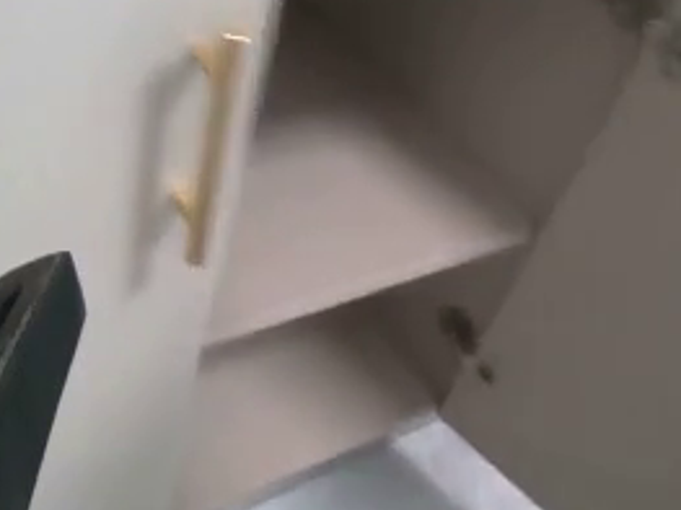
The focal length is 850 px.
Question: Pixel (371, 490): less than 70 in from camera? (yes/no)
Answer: Yes.

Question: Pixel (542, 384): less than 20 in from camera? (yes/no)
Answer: No.

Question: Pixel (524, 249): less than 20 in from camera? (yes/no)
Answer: No.

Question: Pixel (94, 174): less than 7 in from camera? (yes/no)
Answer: No.

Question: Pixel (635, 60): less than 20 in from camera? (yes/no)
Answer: No.

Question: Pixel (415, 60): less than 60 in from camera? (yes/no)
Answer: Yes.

